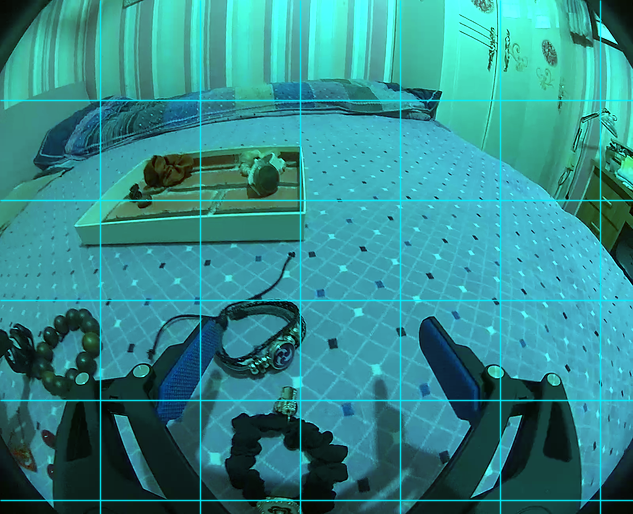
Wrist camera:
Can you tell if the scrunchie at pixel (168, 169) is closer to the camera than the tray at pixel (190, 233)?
no
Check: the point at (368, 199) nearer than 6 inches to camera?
no
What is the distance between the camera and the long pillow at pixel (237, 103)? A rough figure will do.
33 inches
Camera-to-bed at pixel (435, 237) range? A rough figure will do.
10 inches
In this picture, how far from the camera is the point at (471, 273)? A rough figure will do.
9 inches
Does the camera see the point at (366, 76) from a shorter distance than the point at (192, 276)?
no
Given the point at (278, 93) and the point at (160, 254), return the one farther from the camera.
the point at (278, 93)
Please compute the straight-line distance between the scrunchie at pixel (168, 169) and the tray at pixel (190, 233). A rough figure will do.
8 inches
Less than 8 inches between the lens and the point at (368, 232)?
no
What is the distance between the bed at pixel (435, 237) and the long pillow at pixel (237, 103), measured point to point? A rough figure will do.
37 inches
